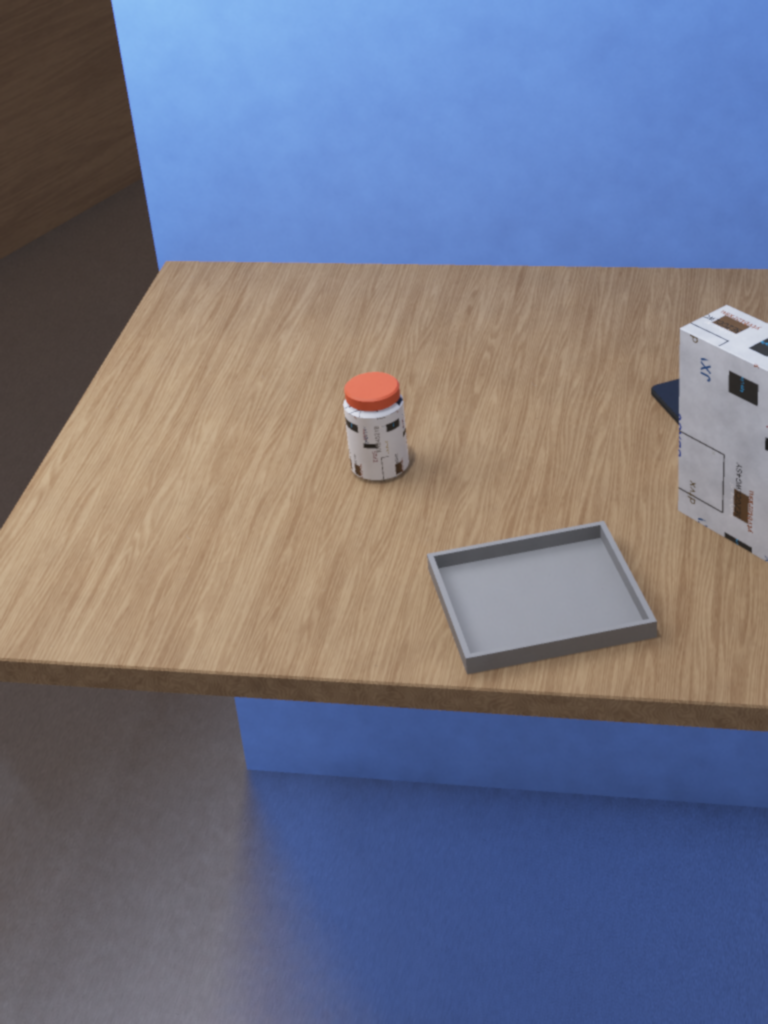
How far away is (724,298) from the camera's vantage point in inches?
83.59

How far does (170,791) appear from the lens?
9.251 ft

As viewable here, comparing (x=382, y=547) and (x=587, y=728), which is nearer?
(x=382, y=547)

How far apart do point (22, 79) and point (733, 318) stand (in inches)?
118.47

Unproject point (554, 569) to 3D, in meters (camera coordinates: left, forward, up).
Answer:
(-0.162, 1.718, -0.055)

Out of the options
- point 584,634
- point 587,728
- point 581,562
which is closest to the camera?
point 584,634

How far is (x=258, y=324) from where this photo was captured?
2.169m

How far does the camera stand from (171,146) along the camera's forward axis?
2232 millimetres

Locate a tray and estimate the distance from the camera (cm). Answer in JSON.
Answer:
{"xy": [539, 597], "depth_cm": 168.5}

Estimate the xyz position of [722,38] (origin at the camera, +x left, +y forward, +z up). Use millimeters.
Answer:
(-379, 2020, 530)

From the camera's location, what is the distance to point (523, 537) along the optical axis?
1.738m

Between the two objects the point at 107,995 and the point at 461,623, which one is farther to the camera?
the point at 107,995

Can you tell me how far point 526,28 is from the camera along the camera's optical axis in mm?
2057

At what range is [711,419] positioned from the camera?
1682 millimetres

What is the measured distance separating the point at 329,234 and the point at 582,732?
864 mm

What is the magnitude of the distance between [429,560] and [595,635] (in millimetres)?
193

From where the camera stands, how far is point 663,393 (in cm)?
194.8

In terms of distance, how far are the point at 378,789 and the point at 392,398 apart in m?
1.106
